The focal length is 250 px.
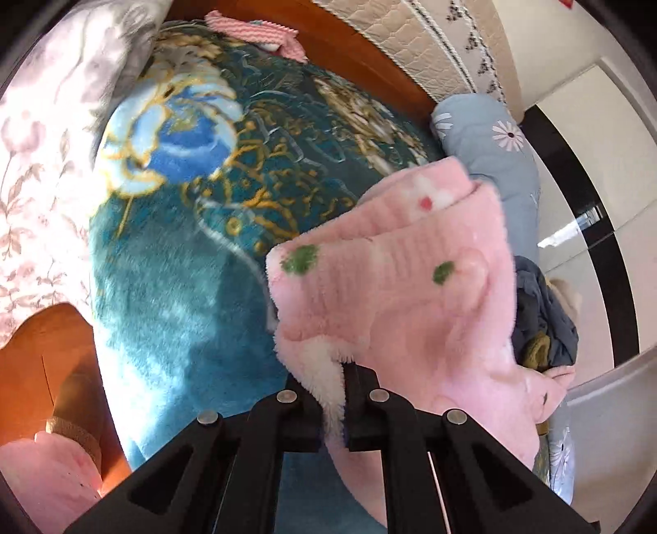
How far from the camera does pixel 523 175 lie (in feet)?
1.945

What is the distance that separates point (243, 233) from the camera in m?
0.134

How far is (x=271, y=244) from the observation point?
14.2 centimetres

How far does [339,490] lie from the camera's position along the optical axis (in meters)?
0.105

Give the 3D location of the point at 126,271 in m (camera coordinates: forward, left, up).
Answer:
(0.088, 0.092, 0.004)

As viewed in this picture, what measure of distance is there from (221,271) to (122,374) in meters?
0.070

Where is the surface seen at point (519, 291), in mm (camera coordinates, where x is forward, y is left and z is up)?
(315, -307, -18)

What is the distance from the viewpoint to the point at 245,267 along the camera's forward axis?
12.6 centimetres

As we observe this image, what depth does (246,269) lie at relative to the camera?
0.126 meters

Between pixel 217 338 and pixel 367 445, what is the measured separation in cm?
7.7

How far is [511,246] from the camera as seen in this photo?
60.0 centimetres

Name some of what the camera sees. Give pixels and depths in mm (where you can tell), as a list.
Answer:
- pink zigzag cloth [255, 30]
- pink garment [390, 287]
- teal patterned blanket [184, 287]: 102 mm

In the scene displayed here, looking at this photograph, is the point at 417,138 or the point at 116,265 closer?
the point at 116,265

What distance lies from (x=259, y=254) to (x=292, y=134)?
15.3 centimetres

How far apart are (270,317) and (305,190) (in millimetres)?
108

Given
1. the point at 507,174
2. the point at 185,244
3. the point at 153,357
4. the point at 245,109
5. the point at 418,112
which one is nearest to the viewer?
the point at 153,357

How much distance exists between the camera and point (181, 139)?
127mm

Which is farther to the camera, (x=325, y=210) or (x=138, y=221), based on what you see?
(x=325, y=210)
